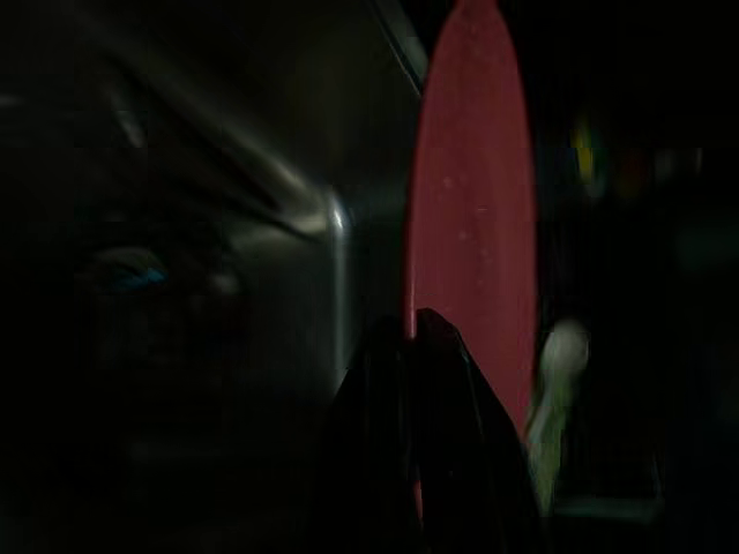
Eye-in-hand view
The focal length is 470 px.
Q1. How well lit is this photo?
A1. It is very dark, with much of the scene lost in shadow.

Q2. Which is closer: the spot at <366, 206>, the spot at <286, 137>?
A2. The spot at <286, 137>

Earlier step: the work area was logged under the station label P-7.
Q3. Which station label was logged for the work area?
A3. P-7

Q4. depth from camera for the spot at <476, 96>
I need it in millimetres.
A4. 172 millimetres

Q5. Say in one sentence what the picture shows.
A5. Dark gripper fingers are at a narrow, oval-looking red object in a dim space with a shiny surface nearby.

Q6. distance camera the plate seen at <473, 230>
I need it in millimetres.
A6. 187 millimetres

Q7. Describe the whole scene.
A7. A tall, narrow red object stands out near the middle, with dark gripper fingers reaching up to it from below. To the left is a dull, metallic-looking surface with a bright edge, and to the right is a blurry pale and green object. The rest is mostly black, with a few faint spots of colour.

